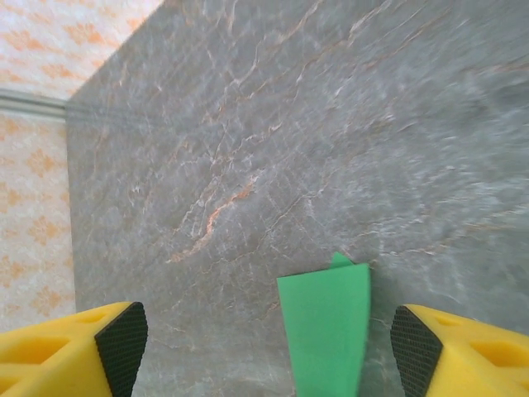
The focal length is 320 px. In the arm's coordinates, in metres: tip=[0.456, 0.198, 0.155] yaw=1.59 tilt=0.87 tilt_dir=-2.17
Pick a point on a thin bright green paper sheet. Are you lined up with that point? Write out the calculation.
Thin bright green paper sheet: pixel (326, 306)
Spot straight below the gripper: (428, 255)
Offset right in the image ≈ -0.069 m
Offset up in the image ≈ -0.045 m
Image right, in the arm's axes = (cos(yaw), sin(yaw)) = (cos(1.59), sin(1.59)) = (-0.019, 1.000)
Image up, in the arm's axes = (-sin(yaw), cos(yaw)) = (-1.000, -0.019)
Move = offset right × image right + offset up × image up = -0.069 × (-0.019, 1.000) + (-0.045) × (-1.000, -0.019) = (0.046, -0.068) m
New position = tip + move = (0.456, 0.198) + (0.046, -0.068) = (0.502, 0.130) m
Length of the move = √(0.046² + (-0.068)²) = 0.082 m
Lined up (within 0.02 m)? 0.082 ≥ 0.02, so no
